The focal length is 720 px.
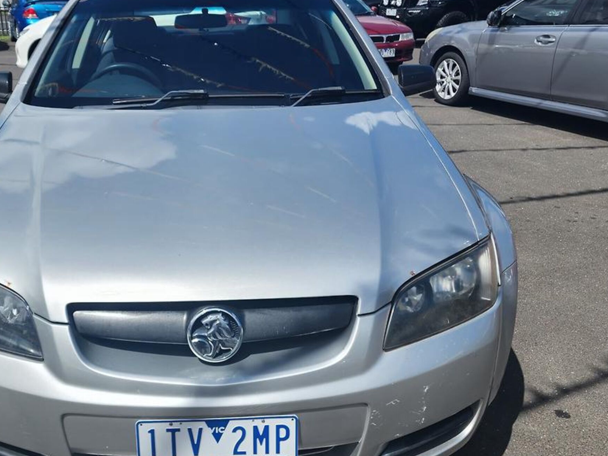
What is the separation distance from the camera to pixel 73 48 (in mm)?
3240

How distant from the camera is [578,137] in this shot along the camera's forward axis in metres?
7.90

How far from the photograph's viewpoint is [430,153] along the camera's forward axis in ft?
8.56

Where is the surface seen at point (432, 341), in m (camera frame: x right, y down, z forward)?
(0.34, 0.31, 1.98)

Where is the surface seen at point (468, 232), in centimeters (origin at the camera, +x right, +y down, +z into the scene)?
(49, 1, 220)

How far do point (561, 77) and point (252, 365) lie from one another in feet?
22.4

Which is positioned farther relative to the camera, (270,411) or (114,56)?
(114,56)

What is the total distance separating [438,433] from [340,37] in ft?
6.67

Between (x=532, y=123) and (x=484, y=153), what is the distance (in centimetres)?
187

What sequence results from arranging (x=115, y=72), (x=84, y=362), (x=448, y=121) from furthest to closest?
1. (x=448, y=121)
2. (x=115, y=72)
3. (x=84, y=362)

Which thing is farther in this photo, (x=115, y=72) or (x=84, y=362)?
(x=115, y=72)

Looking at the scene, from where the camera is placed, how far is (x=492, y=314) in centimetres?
213

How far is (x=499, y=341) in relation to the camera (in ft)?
7.04

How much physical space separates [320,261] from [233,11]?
76.5 inches

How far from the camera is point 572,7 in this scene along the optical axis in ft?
25.9

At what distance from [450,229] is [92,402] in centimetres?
114

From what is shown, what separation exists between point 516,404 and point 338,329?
4.51ft

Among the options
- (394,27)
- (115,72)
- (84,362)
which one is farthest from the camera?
(394,27)

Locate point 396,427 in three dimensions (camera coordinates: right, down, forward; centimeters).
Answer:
(24, 53, 194)

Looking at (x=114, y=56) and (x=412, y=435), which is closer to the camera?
(x=412, y=435)

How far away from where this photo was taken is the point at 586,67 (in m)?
7.55

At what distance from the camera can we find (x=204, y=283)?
71.9 inches

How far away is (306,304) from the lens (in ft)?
6.15
